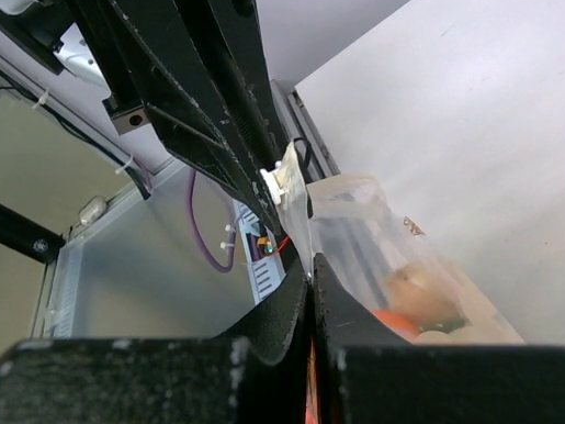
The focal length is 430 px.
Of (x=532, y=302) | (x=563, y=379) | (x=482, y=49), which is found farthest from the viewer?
(x=482, y=49)

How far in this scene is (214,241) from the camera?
60.9 cm

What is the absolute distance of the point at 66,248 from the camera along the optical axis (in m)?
0.85

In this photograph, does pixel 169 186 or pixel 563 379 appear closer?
pixel 563 379

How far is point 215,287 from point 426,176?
0.967ft

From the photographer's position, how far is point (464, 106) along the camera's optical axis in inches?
18.97

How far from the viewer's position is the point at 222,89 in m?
0.18

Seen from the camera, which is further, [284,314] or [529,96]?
[529,96]

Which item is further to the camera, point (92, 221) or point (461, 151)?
point (92, 221)

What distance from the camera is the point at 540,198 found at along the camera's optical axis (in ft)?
1.21

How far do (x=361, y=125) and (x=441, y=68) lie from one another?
0.12 metres

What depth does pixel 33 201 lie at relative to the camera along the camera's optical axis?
2.641 ft

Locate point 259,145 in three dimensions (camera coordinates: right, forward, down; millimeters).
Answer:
(-9, 180, -27)

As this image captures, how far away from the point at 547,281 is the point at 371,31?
1.632 ft

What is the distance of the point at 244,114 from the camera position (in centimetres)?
17.9

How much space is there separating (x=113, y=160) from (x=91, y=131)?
5.9cm

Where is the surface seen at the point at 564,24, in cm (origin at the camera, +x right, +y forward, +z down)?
(31.4, 46.2, -20.9)

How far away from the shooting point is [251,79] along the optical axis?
17.4 centimetres

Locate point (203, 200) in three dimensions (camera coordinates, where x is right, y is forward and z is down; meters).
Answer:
(-0.123, 0.687, -0.017)

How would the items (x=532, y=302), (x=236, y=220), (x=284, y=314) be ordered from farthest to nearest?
(x=236, y=220) → (x=532, y=302) → (x=284, y=314)

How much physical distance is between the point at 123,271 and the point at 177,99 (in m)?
0.57

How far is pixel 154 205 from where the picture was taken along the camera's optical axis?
0.77 m

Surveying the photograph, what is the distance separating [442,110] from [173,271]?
421 mm
